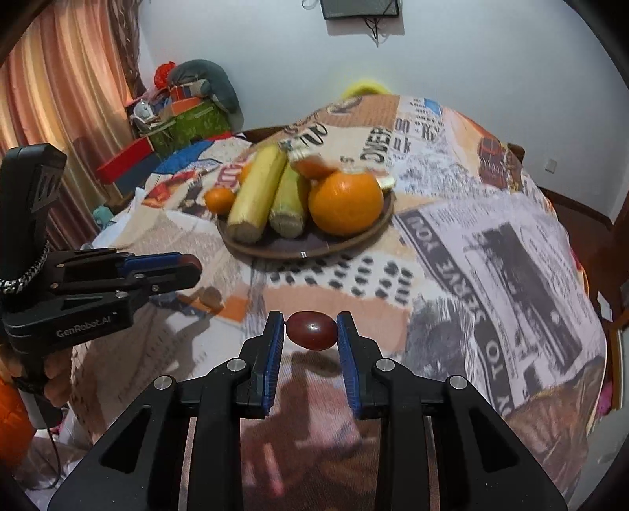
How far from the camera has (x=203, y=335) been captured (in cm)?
17.4

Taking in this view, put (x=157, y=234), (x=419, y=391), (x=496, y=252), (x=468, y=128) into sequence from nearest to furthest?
(x=419, y=391) < (x=496, y=252) < (x=157, y=234) < (x=468, y=128)

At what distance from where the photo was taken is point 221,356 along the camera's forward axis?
15.9cm

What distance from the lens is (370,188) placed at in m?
0.189

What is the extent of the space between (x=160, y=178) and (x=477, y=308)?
1062 mm

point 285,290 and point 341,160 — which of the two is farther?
point 341,160

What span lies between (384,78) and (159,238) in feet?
4.484

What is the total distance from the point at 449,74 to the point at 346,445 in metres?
1.500

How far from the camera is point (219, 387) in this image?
0.214 feet

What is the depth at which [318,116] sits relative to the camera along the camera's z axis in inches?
21.29

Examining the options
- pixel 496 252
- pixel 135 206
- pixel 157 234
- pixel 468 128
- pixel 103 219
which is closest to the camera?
pixel 496 252

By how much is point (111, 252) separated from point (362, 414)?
0.671 feet

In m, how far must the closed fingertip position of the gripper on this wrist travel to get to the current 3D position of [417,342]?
0.075

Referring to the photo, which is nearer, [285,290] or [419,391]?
[419,391]

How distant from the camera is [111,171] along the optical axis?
74.3 cm

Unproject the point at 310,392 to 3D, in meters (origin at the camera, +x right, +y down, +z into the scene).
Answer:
(0.002, 0.081, 0.133)

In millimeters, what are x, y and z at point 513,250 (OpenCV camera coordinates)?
(213, -10, 185)

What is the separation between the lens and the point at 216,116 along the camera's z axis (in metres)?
1.383

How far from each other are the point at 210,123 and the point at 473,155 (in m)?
1.584

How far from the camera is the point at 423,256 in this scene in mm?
194

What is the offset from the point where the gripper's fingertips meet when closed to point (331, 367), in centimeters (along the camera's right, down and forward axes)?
(1.4, 3.1, 1.4)

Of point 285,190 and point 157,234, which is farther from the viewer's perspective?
point 157,234

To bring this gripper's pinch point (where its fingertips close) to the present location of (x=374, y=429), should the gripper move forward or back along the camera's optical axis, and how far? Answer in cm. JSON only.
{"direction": "back", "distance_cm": 1.9}

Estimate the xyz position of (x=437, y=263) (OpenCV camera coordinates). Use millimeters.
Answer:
(111, 2, 186)

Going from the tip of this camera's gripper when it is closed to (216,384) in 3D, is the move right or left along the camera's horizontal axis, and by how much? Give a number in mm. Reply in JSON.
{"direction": "left", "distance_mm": 30}

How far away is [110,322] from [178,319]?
10.7 centimetres

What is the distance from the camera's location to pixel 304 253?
0.193 meters
